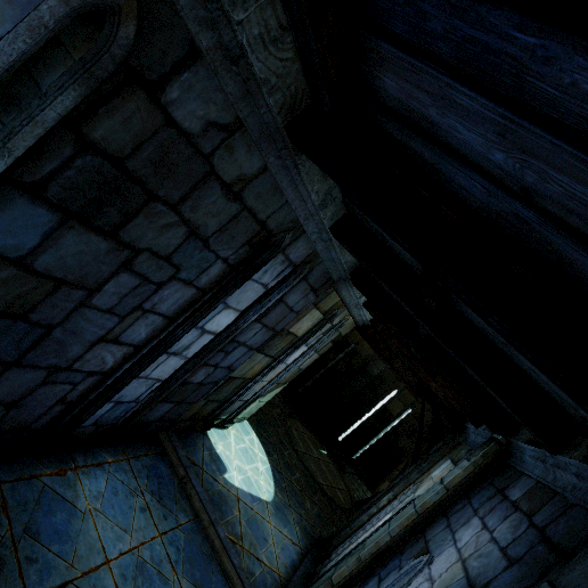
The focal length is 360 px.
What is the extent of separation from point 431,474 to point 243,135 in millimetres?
7036

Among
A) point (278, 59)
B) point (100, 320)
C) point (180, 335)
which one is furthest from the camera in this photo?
point (180, 335)

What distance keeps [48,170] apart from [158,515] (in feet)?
15.6

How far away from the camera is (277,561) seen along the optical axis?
667 centimetres

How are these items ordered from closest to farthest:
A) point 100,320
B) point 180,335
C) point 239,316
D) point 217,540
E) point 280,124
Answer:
point 280,124 → point 100,320 → point 180,335 → point 239,316 → point 217,540

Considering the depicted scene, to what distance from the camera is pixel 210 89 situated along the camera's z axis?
219 cm

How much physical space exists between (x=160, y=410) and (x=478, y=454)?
4388 millimetres

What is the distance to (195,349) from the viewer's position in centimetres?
475

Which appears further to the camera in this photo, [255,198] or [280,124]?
[255,198]

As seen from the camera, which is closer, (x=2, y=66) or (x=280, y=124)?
(x=2, y=66)

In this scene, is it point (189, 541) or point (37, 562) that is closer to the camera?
point (37, 562)

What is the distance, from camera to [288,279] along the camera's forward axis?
5.02 m

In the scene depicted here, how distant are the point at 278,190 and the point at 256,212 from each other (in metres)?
0.29

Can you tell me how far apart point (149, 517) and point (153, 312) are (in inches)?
118

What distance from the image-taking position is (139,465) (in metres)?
5.30

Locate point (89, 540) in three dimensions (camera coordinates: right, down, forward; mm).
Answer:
(-2165, 2575, 3928)

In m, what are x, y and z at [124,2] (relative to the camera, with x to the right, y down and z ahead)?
(-0.80, -1.38, 1.58)

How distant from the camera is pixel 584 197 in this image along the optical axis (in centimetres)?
131

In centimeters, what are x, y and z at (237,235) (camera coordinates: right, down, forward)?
(-56, -58, 350)

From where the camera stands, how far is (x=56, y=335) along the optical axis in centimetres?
297

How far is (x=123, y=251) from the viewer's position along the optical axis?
2.75 m

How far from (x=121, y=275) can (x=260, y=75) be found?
73.7 inches

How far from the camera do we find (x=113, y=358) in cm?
374
